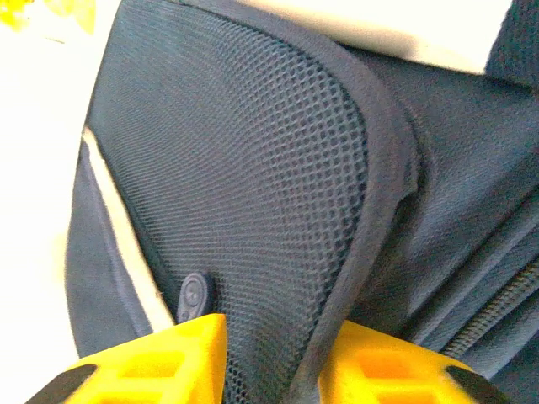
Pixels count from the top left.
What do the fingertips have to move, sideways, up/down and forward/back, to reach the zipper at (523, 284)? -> 7.1cm to the right, then 1.3cm up, then 0.6cm forward
